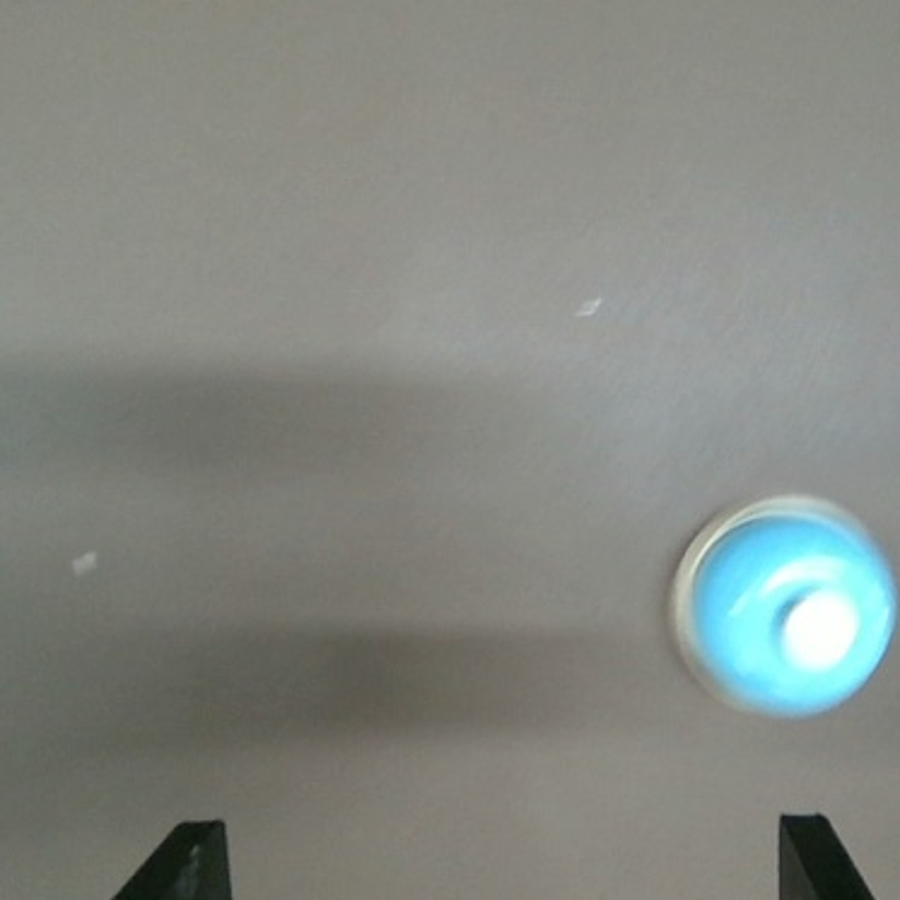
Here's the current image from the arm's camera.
Would a person facing the camera need to reach to their right to get the bell?
[a] yes
[b] no
[b]
If arms enter from the left and right edges of the photo and the nearer arm always does the grasp, should the right arm take the bell?
[a] no
[b] yes
[b]
